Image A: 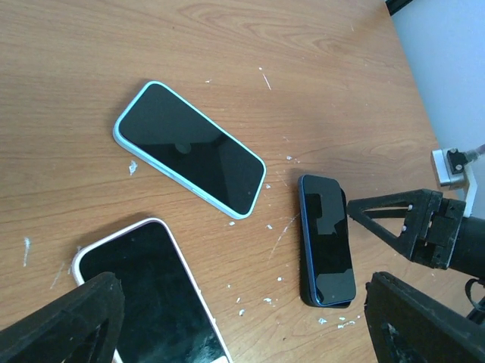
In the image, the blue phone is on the right.
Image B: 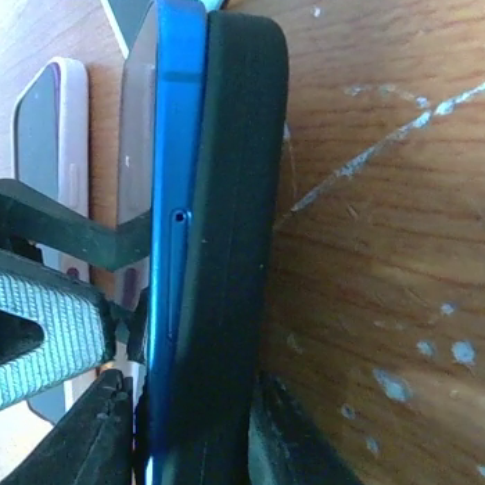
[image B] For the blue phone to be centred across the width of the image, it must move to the right.
